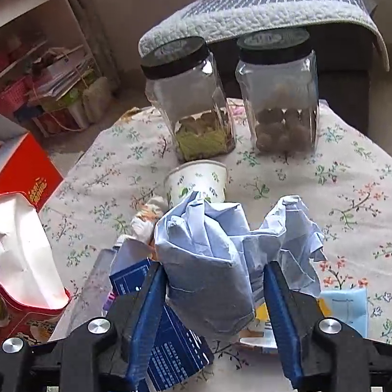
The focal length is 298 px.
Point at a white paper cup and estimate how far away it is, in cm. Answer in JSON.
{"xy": [197, 182], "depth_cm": 33.3}
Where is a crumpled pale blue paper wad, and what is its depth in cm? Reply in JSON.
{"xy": [211, 264], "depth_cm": 11.2}
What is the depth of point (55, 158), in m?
1.140
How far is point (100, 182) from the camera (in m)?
0.470
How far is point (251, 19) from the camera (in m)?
0.550
